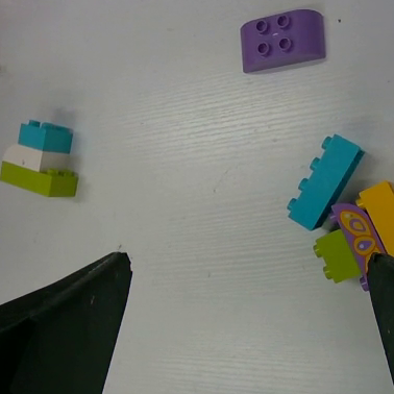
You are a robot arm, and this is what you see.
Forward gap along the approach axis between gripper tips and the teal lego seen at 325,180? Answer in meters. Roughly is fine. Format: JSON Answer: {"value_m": 0.10}
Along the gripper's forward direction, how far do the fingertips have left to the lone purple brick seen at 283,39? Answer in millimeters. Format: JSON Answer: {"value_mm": 193}
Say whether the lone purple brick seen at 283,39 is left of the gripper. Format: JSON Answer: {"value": false}
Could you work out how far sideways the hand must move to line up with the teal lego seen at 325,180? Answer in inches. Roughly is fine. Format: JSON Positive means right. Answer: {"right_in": 2}
